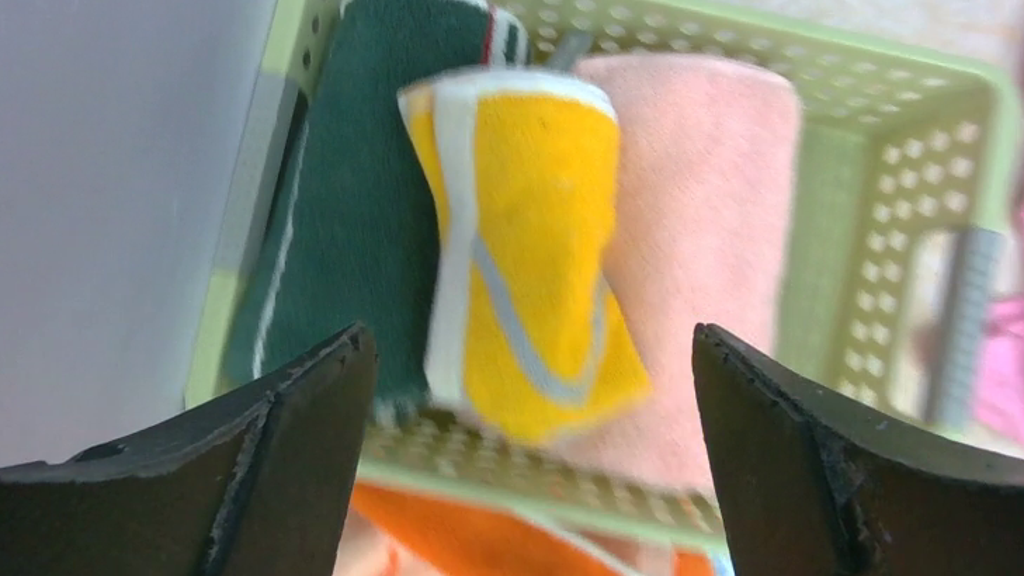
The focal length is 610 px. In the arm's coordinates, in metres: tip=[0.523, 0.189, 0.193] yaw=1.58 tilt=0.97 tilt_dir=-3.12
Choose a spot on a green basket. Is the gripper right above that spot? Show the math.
Green basket: at (913, 110)
Where the gripper would land: (534, 336)
Error right in the image ~ 0.170 m
Error up in the image ~ 0.100 m
Image right, in the arm's axes = (cos(yaw), sin(yaw)) = (cos(1.58), sin(1.58)) = (-0.009, 1.000)
Image up, in the arm's axes = (-sin(yaw), cos(yaw)) = (-1.000, -0.009)
Move = error right * image right + error up * image up = 0.170 * (-0.009, 1.000) + 0.100 * (-1.000, -0.009) = (-0.102, 0.169) m
Target = tip + move = (0.523, 0.189) + (-0.102, 0.169) = (0.421, 0.358) m
Distance to move = sqrt((-0.102)**2 + 0.169**2) = 0.197 m
Lined up (within 0.02 m)? 0.197 >= 0.02, so no
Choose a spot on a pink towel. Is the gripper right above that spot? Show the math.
Pink towel: at (707, 107)
Where the gripper would land: (534, 336)
Error right in the image ~ 0.069 m
Error up in the image ~ 0.090 m
Image right, in the arm's axes = (cos(yaw), sin(yaw)) = (cos(1.58), sin(1.58)) = (-0.009, 1.000)
Image up, in the arm's axes = (-sin(yaw), cos(yaw)) = (-1.000, -0.009)
Move = error right * image right + error up * image up = 0.069 * (-0.009, 1.000) + 0.090 * (-1.000, -0.009) = (-0.091, 0.068) m
Target = tip + move = (0.523, 0.189) + (-0.091, 0.068) = (0.432, 0.257) m
Distance to move = sqrt((-0.091)**2 + 0.068**2) = 0.114 m
Lined up (within 0.02 m)? 0.114 >= 0.02, so no
